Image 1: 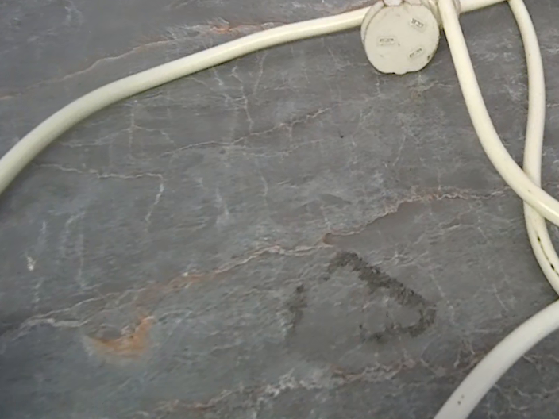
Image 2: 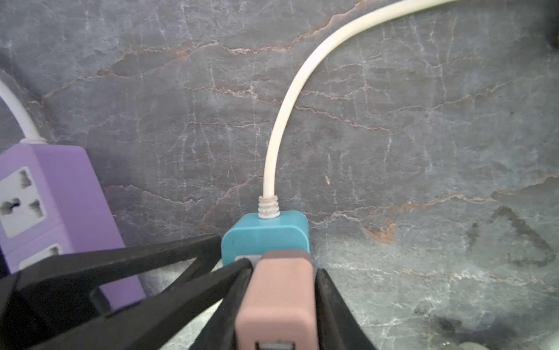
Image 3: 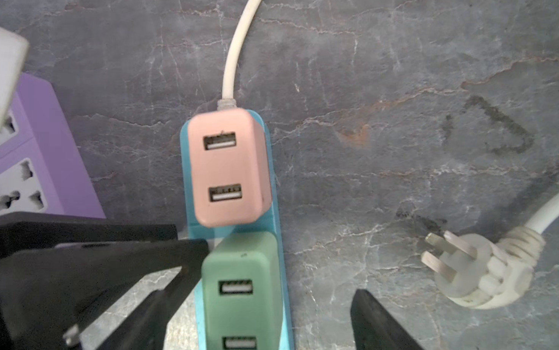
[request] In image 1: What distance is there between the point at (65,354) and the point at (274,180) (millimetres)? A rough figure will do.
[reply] ~84 millimeters
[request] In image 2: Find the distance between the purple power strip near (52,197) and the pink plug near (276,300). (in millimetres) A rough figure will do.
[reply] ~153 millimeters
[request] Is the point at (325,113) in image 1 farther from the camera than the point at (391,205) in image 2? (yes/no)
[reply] yes
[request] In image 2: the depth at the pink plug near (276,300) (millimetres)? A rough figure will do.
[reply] ~65 millimeters
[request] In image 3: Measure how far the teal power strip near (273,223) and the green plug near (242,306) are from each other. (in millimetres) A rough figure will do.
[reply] ~51 millimeters
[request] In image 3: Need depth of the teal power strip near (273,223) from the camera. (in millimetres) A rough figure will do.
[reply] ~137 millimeters
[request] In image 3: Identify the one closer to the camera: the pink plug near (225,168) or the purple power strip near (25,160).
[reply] the pink plug
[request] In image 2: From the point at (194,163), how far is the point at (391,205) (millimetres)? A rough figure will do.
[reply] ~137 millimeters
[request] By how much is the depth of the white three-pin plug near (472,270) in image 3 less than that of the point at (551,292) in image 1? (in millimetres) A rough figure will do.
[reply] 35 millimeters
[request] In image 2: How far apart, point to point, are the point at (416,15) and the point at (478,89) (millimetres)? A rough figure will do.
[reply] ~58 millimeters
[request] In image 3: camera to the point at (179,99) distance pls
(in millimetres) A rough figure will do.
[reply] ~171 millimeters
